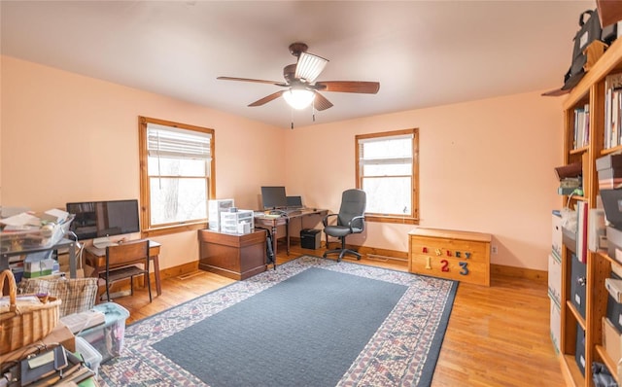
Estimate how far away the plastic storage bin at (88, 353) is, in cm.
162.9
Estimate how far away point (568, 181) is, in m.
1.865
